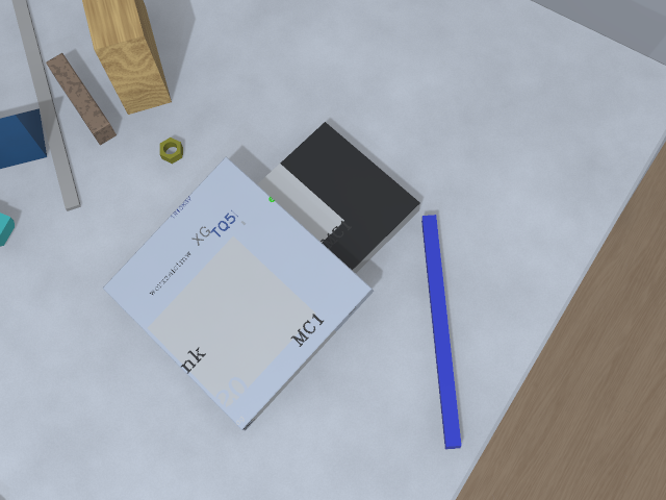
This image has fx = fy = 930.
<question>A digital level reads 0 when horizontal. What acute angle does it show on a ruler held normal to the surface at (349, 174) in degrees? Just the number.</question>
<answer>90</answer>
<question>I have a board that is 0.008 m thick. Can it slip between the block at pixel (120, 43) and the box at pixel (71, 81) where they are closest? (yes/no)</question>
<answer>Yes</answer>
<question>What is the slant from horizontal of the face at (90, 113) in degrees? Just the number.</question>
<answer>0</answer>
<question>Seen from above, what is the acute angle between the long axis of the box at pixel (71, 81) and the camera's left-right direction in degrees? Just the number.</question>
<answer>56</answer>
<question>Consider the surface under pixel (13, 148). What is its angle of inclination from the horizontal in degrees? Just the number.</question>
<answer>90</answer>
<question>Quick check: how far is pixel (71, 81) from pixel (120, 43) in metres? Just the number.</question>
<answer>0.072</answer>
